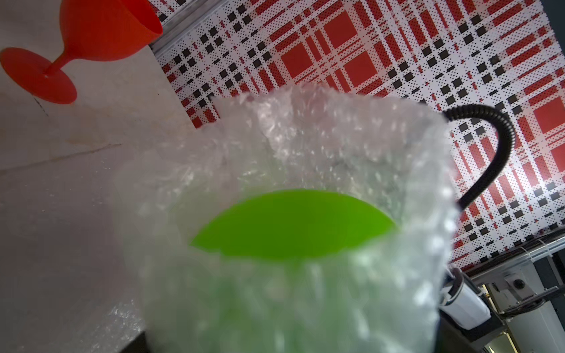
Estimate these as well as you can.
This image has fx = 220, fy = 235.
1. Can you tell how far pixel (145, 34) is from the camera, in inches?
11.4 inches
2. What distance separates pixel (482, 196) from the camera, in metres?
0.601 metres
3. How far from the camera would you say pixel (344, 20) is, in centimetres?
61.0 centimetres
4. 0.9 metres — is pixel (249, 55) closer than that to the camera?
Yes
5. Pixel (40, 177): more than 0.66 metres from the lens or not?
No
